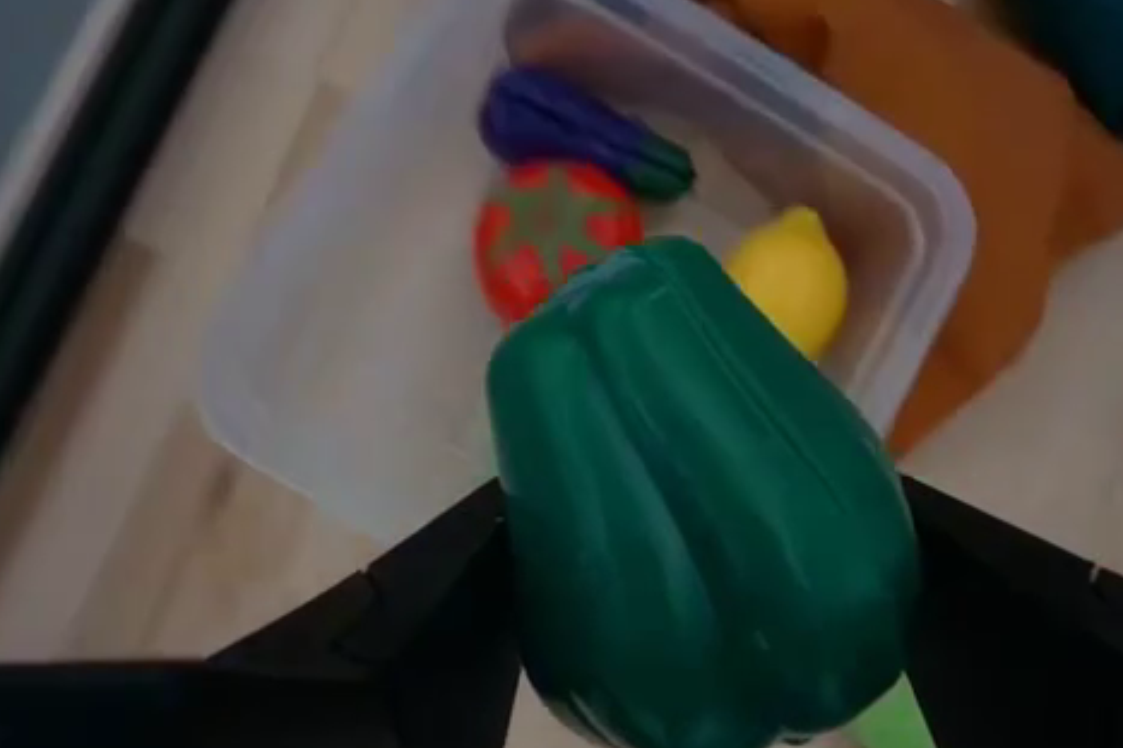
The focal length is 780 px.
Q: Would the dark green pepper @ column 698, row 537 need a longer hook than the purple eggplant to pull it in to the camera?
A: No
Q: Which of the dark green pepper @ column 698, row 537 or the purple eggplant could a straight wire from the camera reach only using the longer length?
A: The purple eggplant
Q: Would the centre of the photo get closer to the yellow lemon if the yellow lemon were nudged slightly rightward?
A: No
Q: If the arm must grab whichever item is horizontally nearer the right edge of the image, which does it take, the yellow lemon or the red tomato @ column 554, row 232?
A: The yellow lemon
